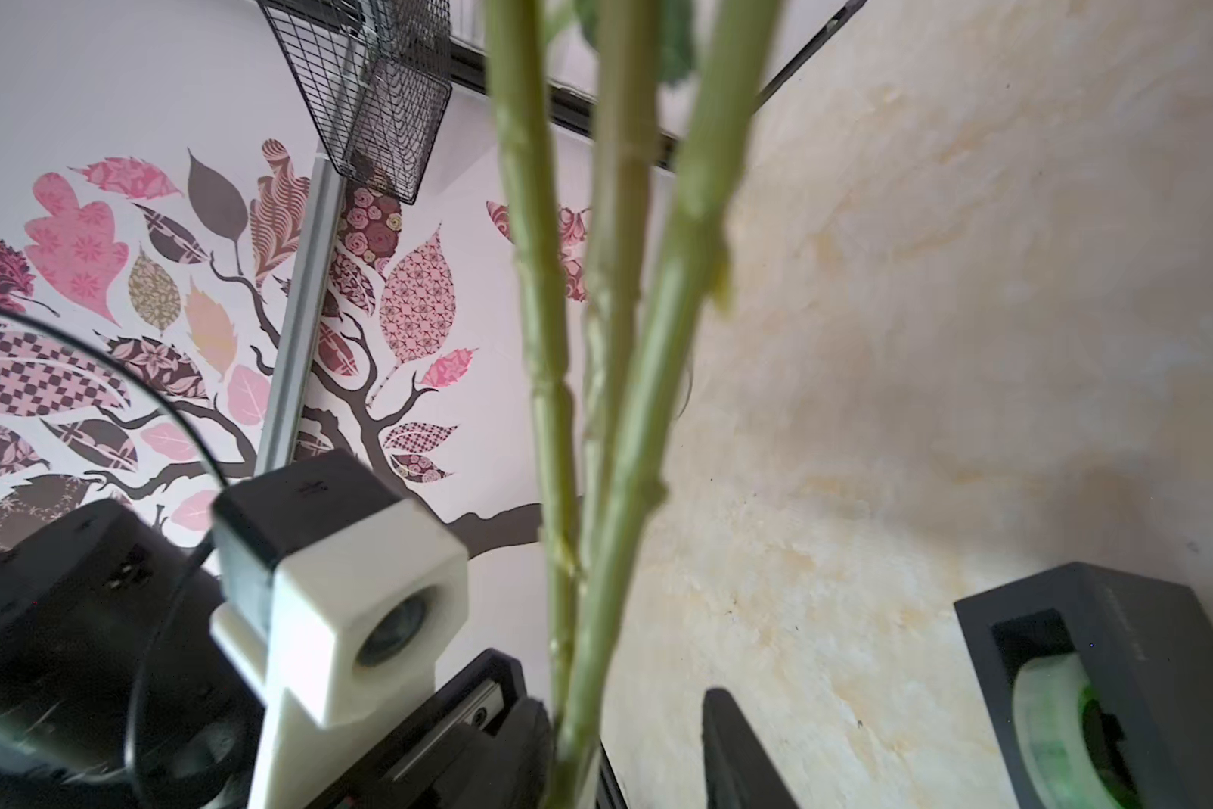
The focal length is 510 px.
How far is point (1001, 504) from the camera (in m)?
0.23
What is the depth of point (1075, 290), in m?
0.22
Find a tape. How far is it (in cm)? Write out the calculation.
Position in the image: (1083, 785)
Endpoints: (1038, 796), (1113, 763)
Apparent size = √((1113 − 1038)² + (796 − 763)²) = 82 px
True size ≈ 2.1 cm
Depth = focal length × true size ÷ apparent size = 510 × 2.1 ÷ 82 = 13.1 cm
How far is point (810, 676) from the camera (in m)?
0.32
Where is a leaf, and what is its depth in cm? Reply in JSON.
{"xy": [100, 442], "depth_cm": 56.9}
